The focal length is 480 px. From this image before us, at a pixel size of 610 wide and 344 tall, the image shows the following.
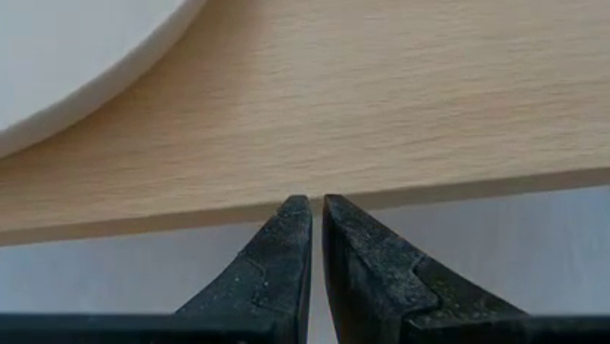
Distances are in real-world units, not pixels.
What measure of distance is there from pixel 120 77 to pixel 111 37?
0.038 meters

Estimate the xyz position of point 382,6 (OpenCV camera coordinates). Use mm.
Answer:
(27, -58, 167)

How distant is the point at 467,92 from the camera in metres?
0.147

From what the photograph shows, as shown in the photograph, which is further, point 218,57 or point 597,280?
point 597,280

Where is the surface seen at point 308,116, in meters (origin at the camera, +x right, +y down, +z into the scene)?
(0.001, -0.017, 0.146)

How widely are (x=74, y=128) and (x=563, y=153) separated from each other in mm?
146

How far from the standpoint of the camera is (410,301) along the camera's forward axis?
63 mm

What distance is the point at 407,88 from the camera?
14.9 cm

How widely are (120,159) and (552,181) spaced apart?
12.5cm

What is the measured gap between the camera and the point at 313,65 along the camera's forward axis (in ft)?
0.511

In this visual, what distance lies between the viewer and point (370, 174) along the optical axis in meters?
0.136

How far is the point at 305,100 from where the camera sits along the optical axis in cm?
14.9

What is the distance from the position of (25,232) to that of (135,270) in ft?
0.501

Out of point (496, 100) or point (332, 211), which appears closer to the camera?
point (332, 211)

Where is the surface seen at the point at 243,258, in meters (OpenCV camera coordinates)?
(-0.010, 0.013, 0.075)

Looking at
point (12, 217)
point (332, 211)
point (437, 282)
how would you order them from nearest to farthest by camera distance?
point (437, 282) → point (332, 211) → point (12, 217)

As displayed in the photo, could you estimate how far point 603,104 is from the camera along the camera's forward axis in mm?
141

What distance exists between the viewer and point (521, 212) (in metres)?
0.281

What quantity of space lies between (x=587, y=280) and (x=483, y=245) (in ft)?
0.171

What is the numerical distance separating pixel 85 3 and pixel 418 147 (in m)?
0.134

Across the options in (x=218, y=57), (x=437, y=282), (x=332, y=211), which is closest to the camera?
(x=437, y=282)

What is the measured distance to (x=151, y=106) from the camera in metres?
0.153

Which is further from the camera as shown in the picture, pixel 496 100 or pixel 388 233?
pixel 496 100
